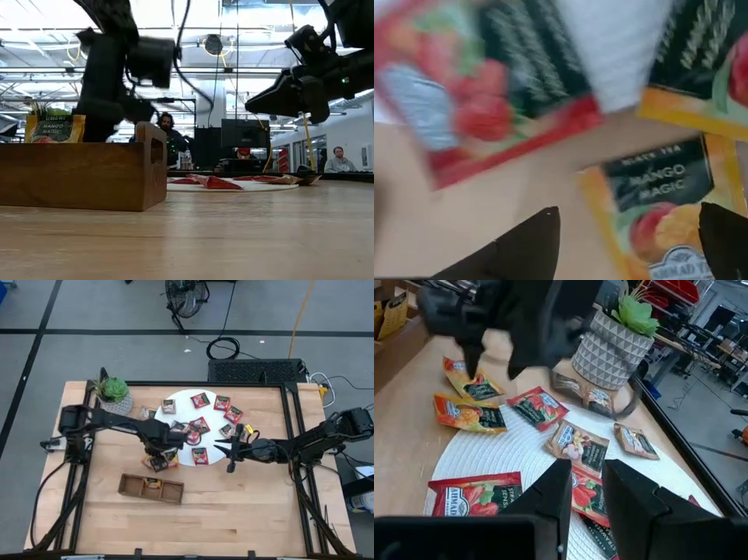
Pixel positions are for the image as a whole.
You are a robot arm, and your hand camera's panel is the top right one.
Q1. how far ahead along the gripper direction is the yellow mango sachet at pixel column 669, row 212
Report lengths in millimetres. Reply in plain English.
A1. The forward distance from the fingertips along the approach axis to the yellow mango sachet at pixel column 669, row 212 is 9 millimetres.

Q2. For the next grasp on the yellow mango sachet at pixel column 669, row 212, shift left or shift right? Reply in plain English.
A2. From the hand's current position, the yellow mango sachet at pixel column 669, row 212 is to the right.

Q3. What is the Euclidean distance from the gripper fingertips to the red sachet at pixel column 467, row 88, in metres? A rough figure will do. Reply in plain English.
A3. The separation between the fingertips and the red sachet at pixel column 467, row 88 measures 0.07 metres.

